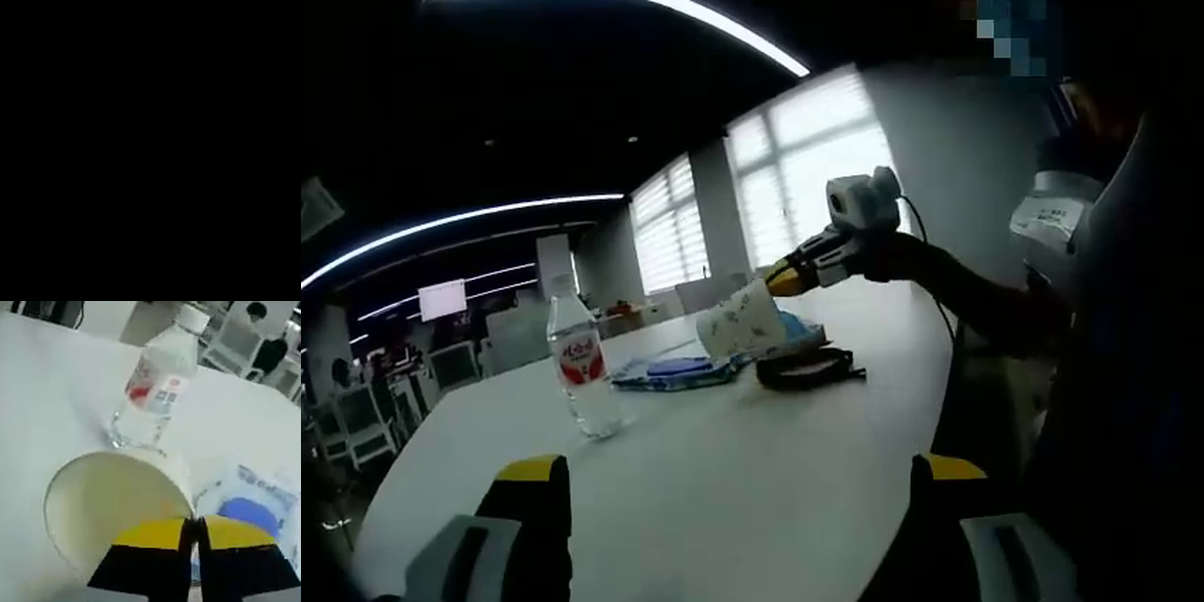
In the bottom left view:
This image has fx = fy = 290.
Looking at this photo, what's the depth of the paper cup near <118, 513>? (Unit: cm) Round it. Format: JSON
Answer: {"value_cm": 13}
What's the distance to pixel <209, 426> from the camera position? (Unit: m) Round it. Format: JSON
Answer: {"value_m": 0.52}
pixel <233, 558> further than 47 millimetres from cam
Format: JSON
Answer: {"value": true}
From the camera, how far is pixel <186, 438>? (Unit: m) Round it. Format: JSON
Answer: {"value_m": 0.45}
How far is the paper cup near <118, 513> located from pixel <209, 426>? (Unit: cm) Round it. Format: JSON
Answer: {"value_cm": 41}
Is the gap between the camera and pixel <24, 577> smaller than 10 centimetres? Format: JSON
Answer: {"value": false}
